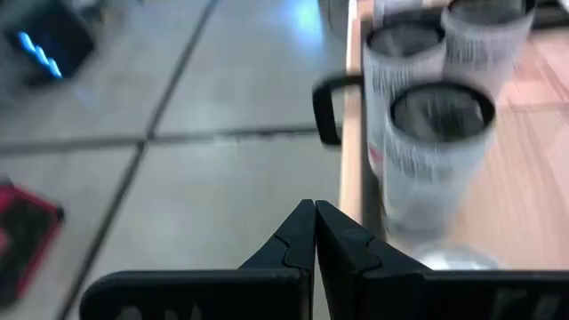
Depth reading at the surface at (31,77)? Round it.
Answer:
2.6 metres
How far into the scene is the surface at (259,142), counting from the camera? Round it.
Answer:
1.6 metres
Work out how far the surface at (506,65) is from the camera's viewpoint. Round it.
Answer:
0.2 metres
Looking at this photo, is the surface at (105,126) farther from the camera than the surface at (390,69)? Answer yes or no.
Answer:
Yes
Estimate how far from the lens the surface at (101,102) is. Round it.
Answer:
2.2 metres
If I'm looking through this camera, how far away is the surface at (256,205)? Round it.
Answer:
1.4 metres
